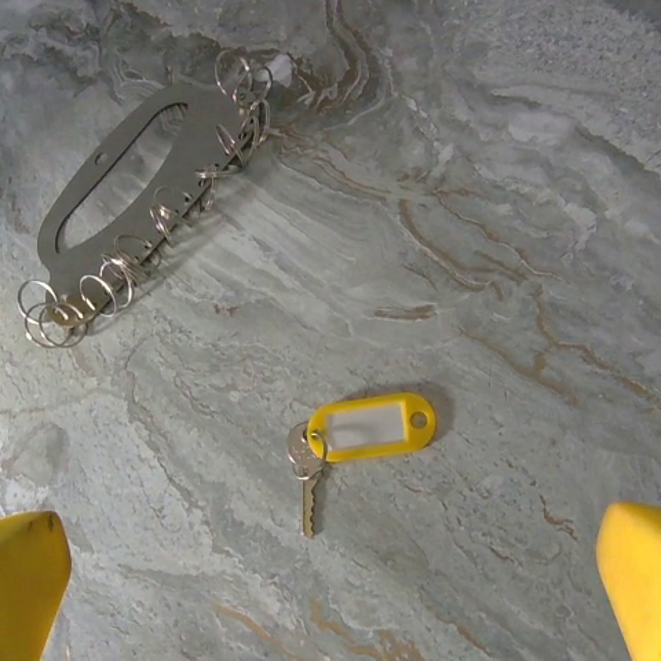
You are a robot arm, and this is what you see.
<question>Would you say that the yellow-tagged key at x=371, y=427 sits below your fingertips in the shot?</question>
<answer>No.</answer>
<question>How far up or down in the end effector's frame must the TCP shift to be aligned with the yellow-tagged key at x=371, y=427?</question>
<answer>Go 4.6 cm down.</answer>
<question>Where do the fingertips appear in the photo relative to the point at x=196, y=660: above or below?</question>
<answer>In the photo, the fingertips are above the point at x=196, y=660.</answer>
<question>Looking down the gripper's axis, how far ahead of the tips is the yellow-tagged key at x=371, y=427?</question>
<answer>9.7 cm ahead.</answer>
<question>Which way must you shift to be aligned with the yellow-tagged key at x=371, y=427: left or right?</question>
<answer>For the yellow-tagged key at x=371, y=427, it's right.</answer>
